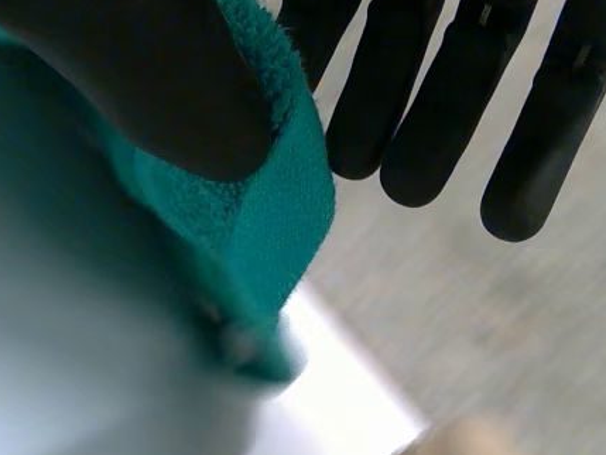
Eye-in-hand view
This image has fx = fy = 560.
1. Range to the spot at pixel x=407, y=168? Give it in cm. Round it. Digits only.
13
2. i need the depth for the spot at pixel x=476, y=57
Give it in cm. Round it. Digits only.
13
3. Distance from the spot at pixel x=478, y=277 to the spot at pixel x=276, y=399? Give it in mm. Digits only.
241
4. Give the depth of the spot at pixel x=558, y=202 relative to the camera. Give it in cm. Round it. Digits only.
50
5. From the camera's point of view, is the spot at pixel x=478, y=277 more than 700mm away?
no
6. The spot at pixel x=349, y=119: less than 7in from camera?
yes
